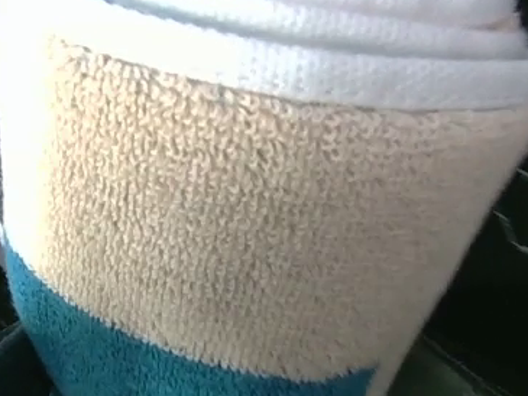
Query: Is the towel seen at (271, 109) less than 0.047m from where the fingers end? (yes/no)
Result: No.
